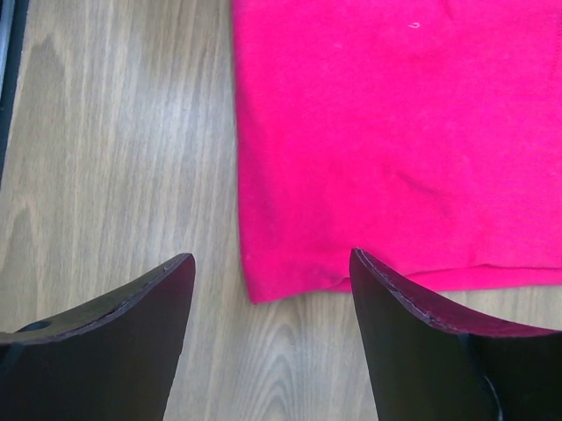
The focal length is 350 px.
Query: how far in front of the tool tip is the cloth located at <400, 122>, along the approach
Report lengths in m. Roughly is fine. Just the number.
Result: 0.10
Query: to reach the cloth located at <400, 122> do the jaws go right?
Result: yes
